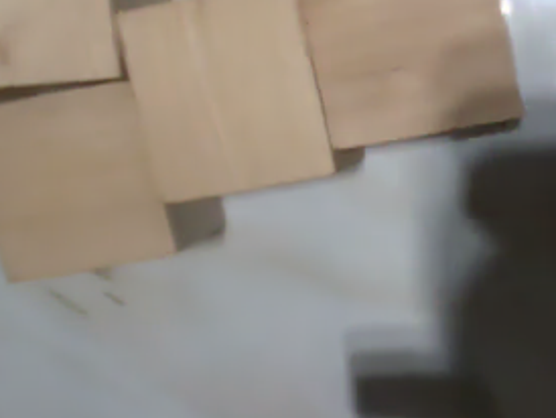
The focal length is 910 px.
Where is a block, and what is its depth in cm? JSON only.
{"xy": [408, 39], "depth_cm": 22.7}
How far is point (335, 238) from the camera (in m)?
0.291
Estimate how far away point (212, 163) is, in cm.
24.1
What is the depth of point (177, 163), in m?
0.242
